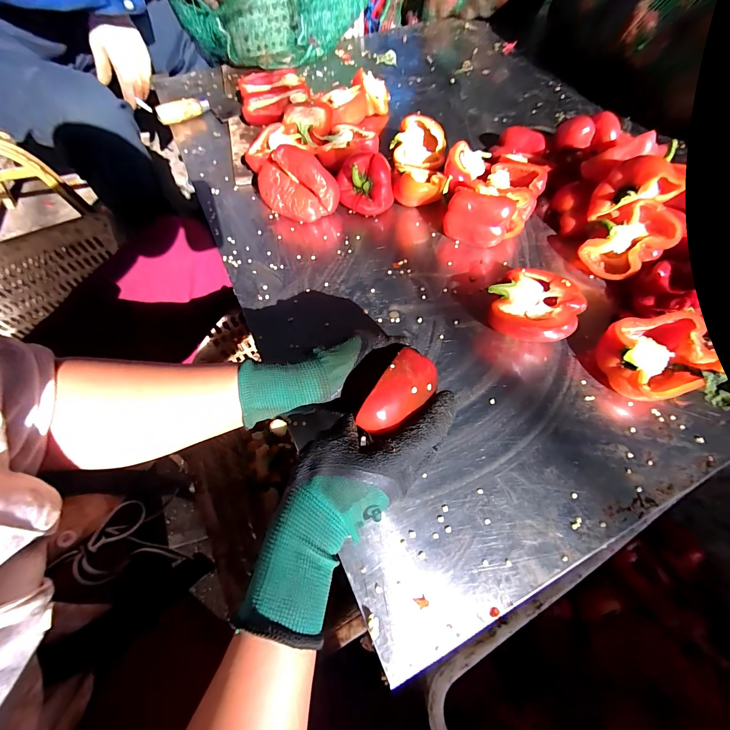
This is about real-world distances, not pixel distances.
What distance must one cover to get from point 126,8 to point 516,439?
3.149 ft

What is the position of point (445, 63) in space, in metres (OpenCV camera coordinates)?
(0.187, -0.704, 0.773)

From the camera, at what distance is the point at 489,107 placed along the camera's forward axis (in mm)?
680

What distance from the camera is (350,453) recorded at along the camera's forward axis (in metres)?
0.229

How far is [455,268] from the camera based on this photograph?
47.3cm

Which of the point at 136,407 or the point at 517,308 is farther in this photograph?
the point at 517,308

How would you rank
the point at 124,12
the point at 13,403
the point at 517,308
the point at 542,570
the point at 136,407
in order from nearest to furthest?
the point at 13,403
the point at 136,407
the point at 542,570
the point at 517,308
the point at 124,12

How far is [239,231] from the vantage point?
507mm

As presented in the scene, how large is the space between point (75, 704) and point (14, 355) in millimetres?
249

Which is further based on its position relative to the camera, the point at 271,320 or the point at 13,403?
the point at 271,320

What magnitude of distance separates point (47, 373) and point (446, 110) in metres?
0.801

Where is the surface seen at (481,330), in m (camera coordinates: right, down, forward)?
(0.149, -0.044, 0.422)

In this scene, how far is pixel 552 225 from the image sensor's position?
50.9 cm

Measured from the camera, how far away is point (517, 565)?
297 millimetres

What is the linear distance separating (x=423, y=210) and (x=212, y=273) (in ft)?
1.153

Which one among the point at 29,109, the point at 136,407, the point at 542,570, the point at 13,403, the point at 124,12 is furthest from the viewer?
the point at 124,12

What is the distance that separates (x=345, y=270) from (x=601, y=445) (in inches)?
14.72

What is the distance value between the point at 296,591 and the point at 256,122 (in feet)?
2.400

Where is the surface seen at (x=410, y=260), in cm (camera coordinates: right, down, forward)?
(6.6, -15.2, 48.2)

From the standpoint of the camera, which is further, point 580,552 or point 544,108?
point 544,108

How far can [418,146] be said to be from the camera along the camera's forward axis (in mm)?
557

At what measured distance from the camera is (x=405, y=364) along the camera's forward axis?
0.883 ft

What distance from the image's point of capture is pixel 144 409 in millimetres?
262
